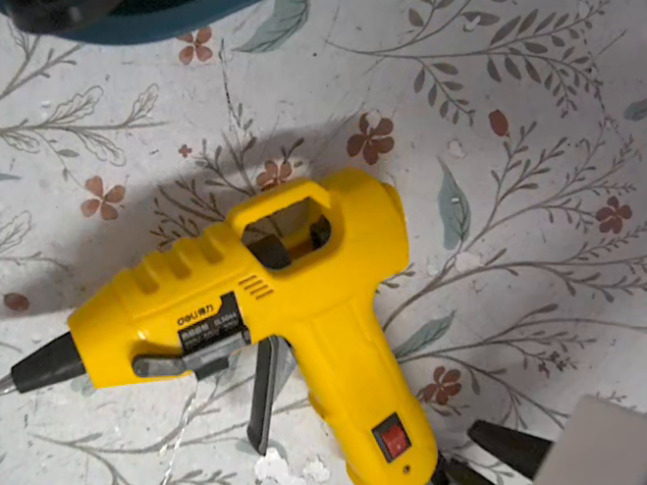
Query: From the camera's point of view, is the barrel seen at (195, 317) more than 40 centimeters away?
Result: No
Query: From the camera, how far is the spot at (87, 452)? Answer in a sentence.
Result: It's 21.9 centimeters away.
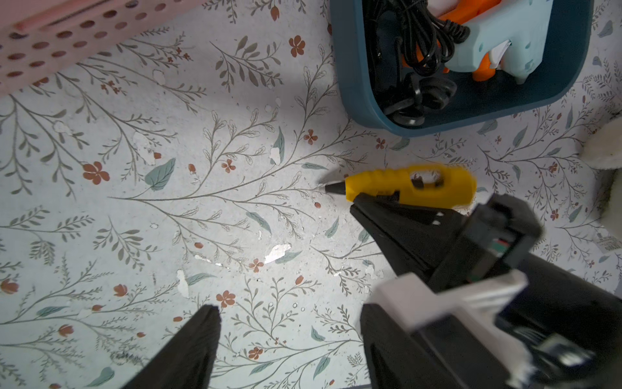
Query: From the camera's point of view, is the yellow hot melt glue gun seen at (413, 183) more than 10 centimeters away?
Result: Yes
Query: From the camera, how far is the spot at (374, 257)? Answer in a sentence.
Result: It's 26.8 centimeters away.
